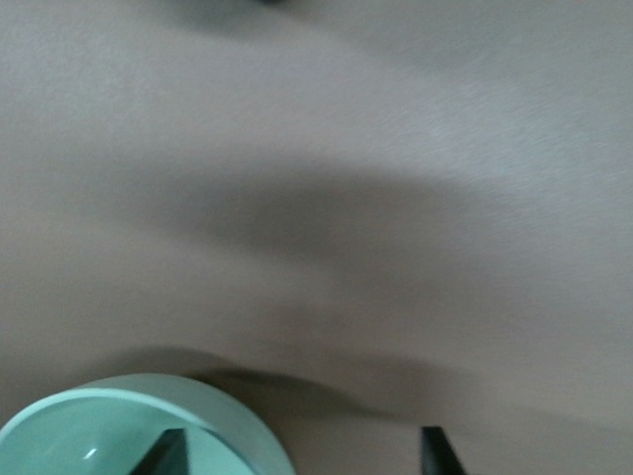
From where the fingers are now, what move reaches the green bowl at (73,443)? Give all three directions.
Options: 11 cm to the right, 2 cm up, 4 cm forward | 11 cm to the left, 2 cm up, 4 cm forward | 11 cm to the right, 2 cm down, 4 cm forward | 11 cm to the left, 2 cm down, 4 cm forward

11 cm to the left, 2 cm down, 4 cm forward

